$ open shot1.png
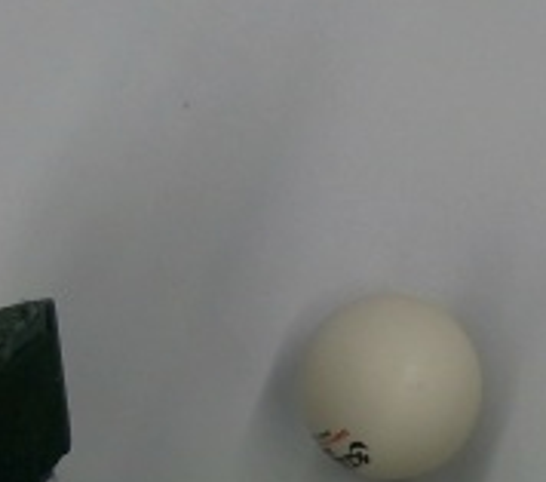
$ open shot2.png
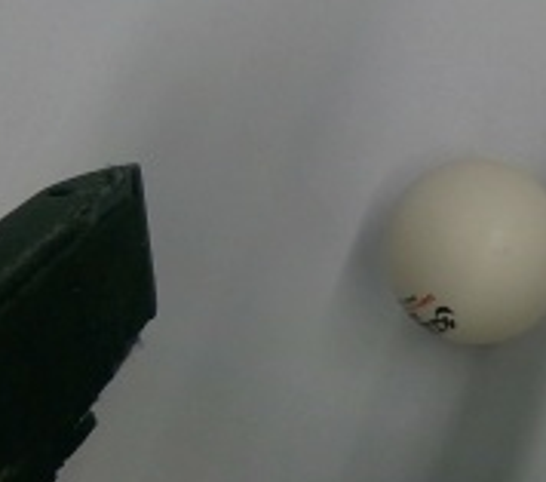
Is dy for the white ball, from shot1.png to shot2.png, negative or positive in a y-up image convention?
positive
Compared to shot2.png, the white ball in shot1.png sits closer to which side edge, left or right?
left
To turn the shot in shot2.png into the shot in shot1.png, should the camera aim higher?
yes
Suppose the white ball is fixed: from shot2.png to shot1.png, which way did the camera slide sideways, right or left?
right
